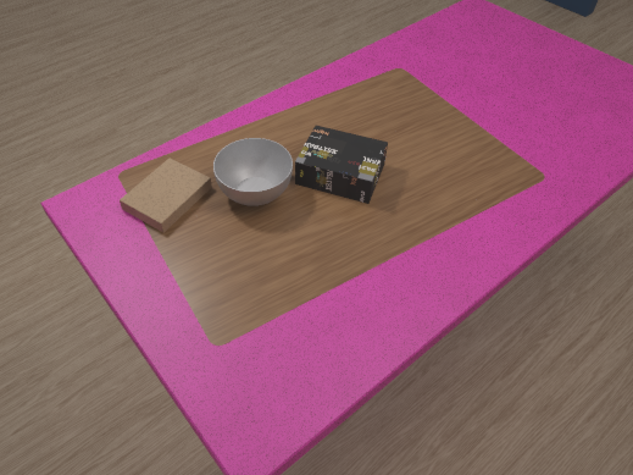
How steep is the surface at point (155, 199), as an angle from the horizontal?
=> around 0°
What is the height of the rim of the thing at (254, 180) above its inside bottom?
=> around 60 mm
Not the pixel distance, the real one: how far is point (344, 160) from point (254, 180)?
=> around 156 mm
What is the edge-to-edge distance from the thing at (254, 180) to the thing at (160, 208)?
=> around 18 mm
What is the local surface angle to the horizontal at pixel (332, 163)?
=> around 1°
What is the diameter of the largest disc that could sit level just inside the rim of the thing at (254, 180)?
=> around 123 mm
